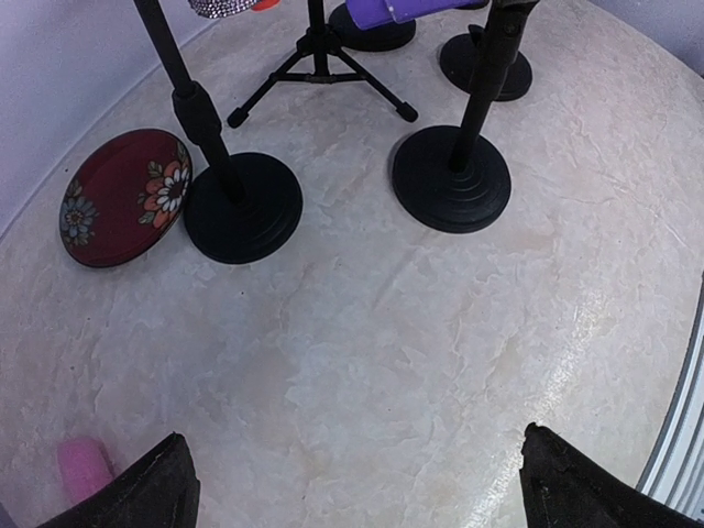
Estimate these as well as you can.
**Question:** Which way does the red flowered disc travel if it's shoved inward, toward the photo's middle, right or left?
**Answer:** Right.

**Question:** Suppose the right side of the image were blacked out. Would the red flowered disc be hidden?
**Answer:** No.

